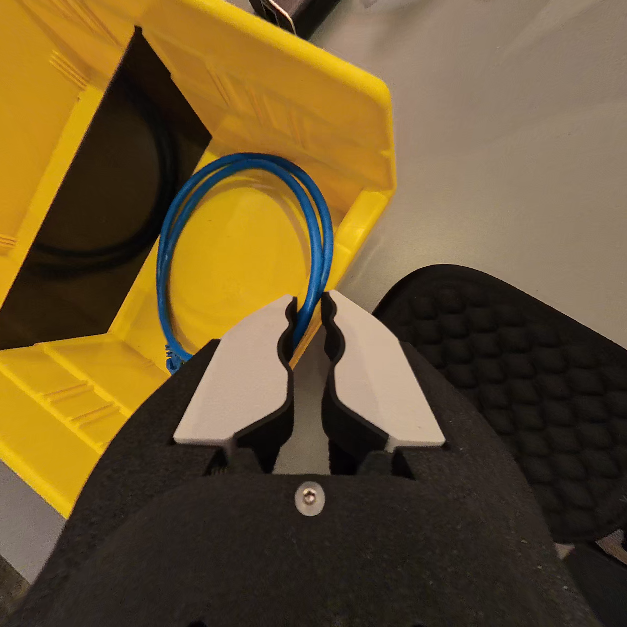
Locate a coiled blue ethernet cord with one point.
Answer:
[163,244]

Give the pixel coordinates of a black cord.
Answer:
(166, 176)

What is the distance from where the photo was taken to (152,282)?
21.7 cm

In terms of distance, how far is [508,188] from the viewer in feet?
0.57

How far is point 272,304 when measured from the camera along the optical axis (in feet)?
0.38

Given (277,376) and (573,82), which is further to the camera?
(573,82)

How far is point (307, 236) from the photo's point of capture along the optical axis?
0.633 feet

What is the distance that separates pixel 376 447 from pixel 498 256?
0.558 ft

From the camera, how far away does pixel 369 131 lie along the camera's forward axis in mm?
106

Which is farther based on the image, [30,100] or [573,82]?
[30,100]

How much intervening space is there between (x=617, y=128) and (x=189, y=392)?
27.4 centimetres

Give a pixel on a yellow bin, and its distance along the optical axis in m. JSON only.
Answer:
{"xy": [288, 85], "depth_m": 0.108}

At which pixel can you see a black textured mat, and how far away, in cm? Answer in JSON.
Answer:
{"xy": [508, 373], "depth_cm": 15.9}

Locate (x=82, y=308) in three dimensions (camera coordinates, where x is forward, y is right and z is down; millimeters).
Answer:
(190, -166, -4)

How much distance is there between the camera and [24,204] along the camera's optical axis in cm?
23.2

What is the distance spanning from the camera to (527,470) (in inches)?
6.21

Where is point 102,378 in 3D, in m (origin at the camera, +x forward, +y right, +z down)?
(0.180, -0.144, 0.044)

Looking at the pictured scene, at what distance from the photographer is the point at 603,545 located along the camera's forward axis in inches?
10.14

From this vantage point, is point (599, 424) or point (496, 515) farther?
point (599, 424)

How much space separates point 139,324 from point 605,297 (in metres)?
0.33

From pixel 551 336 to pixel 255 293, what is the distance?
19.2 centimetres
